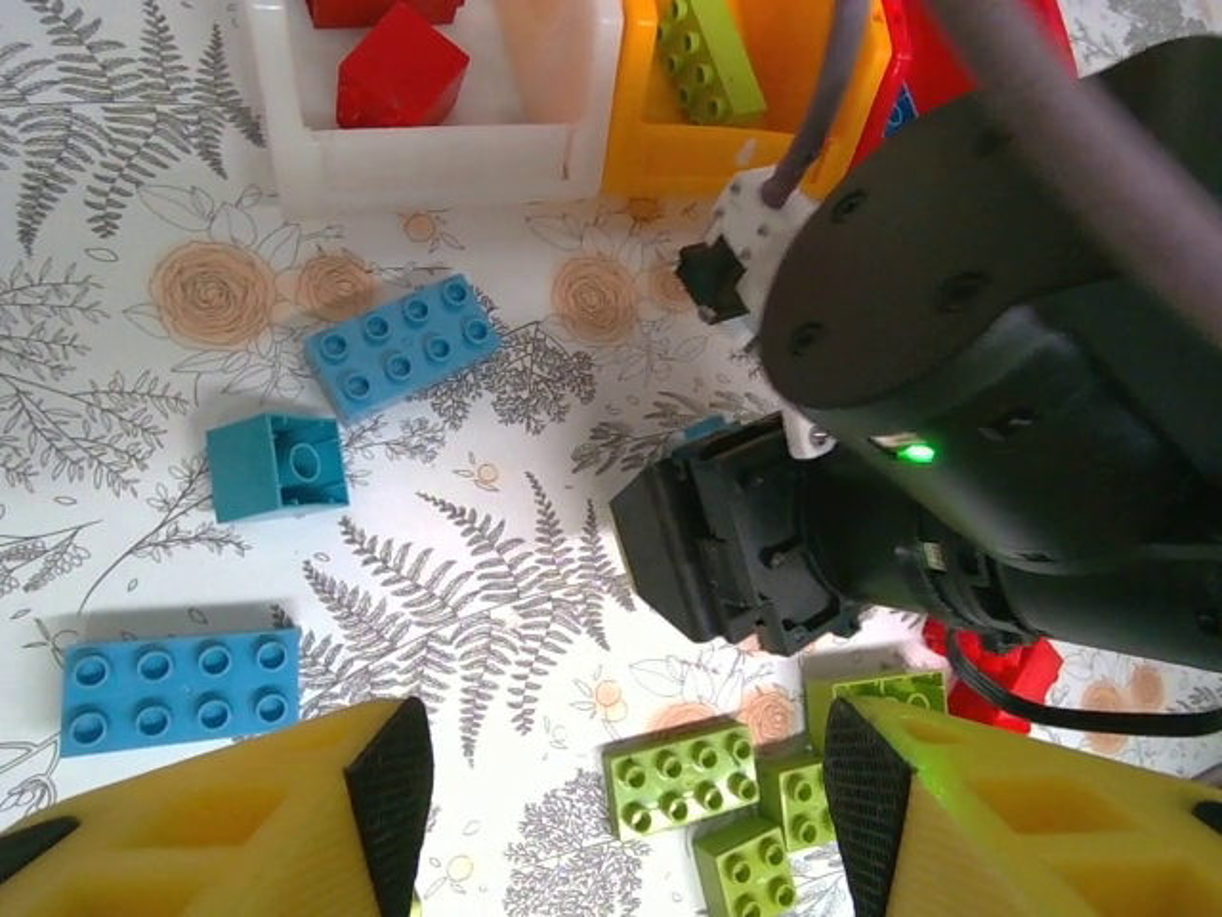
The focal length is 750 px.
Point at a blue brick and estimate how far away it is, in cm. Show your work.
Location: (176, 688)
Edge pixels: (176, 638), (184, 741)
Size in pixels = √((184 − 176)² + (741 − 638)²) = 103 px
True size ≈ 3.1 cm
Depth = focal length × true size ÷ size in pixels = 750 × 3.1 ÷ 103 = 22.6 cm
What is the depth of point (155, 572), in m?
0.243
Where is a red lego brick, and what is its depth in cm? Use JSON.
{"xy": [401, 81], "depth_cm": 26.9}
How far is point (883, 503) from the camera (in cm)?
18.6
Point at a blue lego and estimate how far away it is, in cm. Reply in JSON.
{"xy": [277, 463], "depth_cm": 24.5}
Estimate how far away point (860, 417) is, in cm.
10.7
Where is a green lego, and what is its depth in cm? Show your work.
Location: (707, 62)
Edge pixels: (671, 78), (745, 49)
Size in pixels = √((745 − 671)² + (78 − 49)²) = 79 px
True size ≈ 3.7 cm
Depth = focal length × true size ÷ size in pixels = 750 × 3.7 ÷ 79 = 35.1 cm
